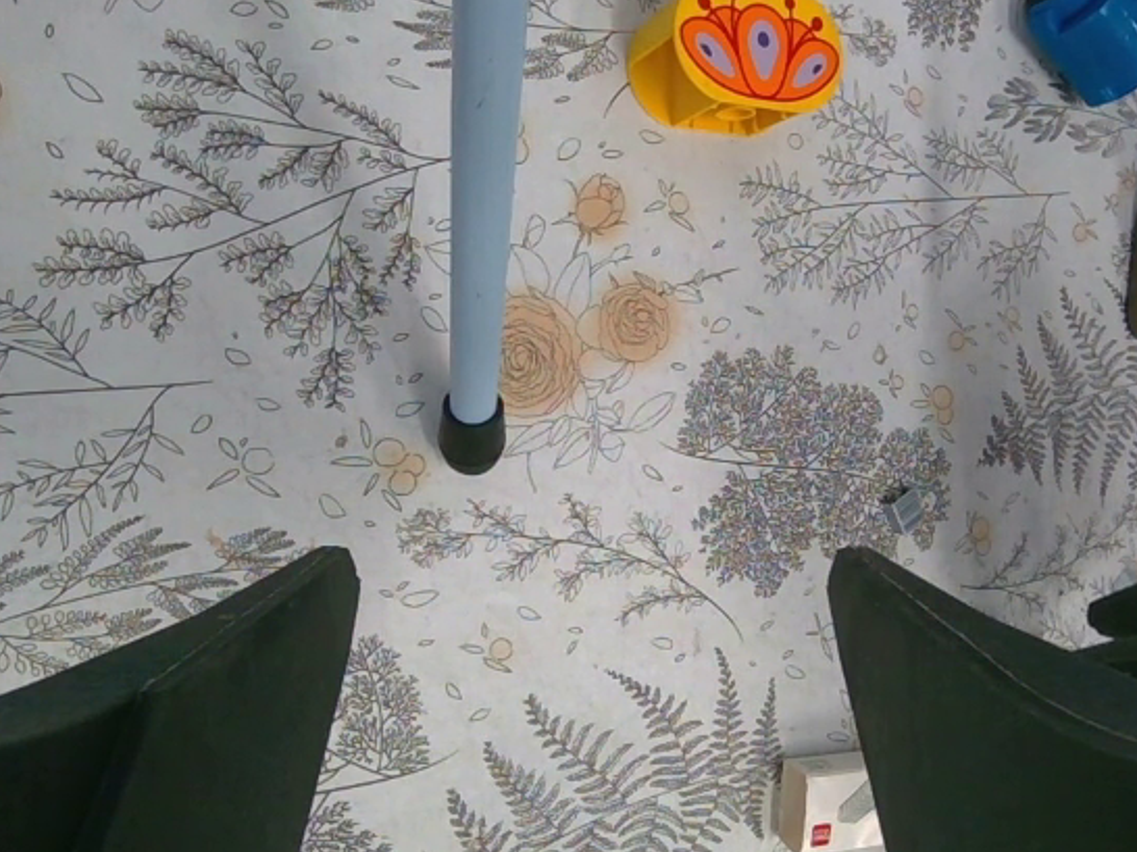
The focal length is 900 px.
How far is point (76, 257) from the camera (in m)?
0.23
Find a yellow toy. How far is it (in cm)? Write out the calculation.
Pixel: (738, 46)
Edges: (633, 38), (839, 66)
Span in pixels = sqrt((839 - 633)^2 + (66 - 38)^2) = 208 px
Physical span: about 6.8 cm
Depth = focal length * physical span / span in pixels = 900 * 6.8 / 208 = 29.4 cm
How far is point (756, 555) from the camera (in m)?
0.33
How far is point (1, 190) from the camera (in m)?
0.22
